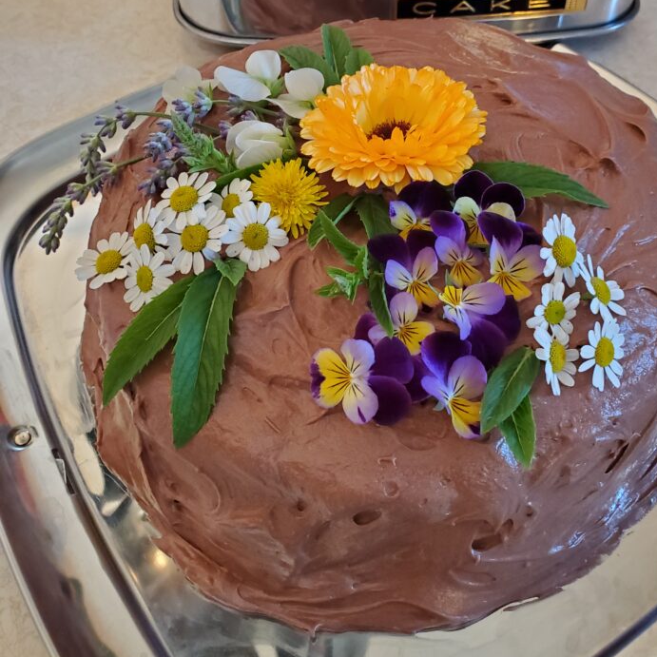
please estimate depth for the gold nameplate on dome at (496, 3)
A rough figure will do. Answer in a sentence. The gold nameplate on dome at (496, 3) is at a depth of 65 cm.
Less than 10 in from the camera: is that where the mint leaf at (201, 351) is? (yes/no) no
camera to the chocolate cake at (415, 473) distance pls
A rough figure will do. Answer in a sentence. From where the picture was taken, the chocolate cake at (415, 473) is about 40 cm away.
